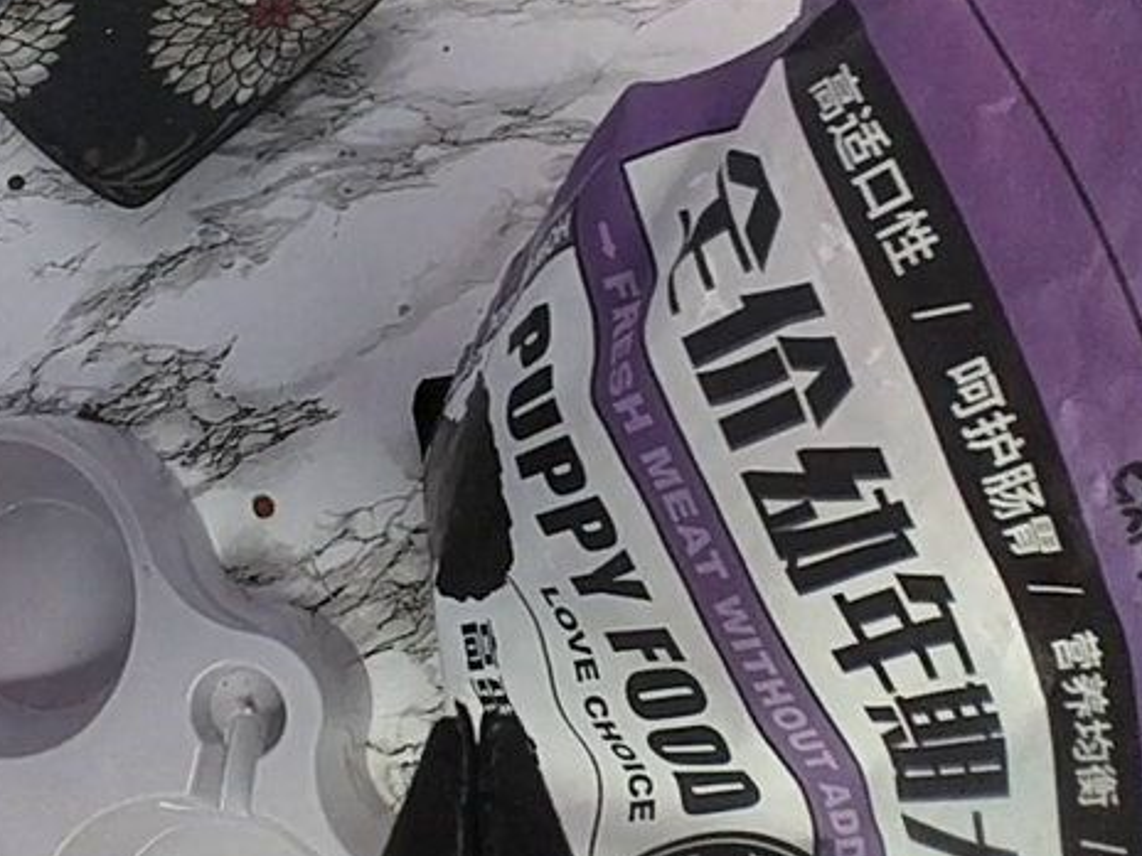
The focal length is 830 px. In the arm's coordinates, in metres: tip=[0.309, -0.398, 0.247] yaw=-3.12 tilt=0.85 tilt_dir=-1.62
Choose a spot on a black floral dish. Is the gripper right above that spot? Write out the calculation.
Black floral dish: pixel (129, 55)
Spot straight below the gripper: (433, 691)
Gap right in the picture: about -0.168 m
Gap up in the picture: about 0.311 m
Picture right, in the arm's axes = (cos(yaw), sin(yaw)) = (cos(-3.12), sin(-3.12)) = (-1.000, -0.022)
Picture up, in the arm's axes = (-sin(yaw), cos(yaw)) = (0.022, -1.000)
Move = gap right * picture right + gap up * picture up = -0.168 * (-1.000, -0.022) + 0.311 * (0.022, -1.000) = (0.175, -0.307) m
Target = tip + move = (0.309, -0.398) + (0.175, -0.307) = (0.484, -0.705) m
Distance to move = sqrt(0.175^2 + (-0.307)^2) = 0.353 m
Lined up (within 0.02 m)? 0.353 >= 0.02, so no
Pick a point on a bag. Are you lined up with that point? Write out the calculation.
Bag: pixel (835, 461)
Spot straight below the gripper: (433, 691)
Gap right in the picture: about 0.057 m
Gap up in the picture: about 0.039 m
Picture right, in the arm's axes = (cos(yaw), sin(yaw)) = (cos(-3.12), sin(-3.12)) = (-1.000, -0.022)
Picture up, in the arm's axes = (-sin(yaw), cos(yaw)) = (0.022, -1.000)
Move = gap right * picture right + gap up * picture up = 0.057 * (-1.000, -0.022) + 0.039 * (0.022, -1.000) = (-0.056, -0.040) m
Target = tip + move = (0.309, -0.398) + (-0.056, -0.040) = (0.253, -0.438) m
Distance to move = sqrt((-0.056)^2 + (-0.040)^2) = 0.069 m
Lined up (within 0.02 m)? 0.069 >= 0.02, so no
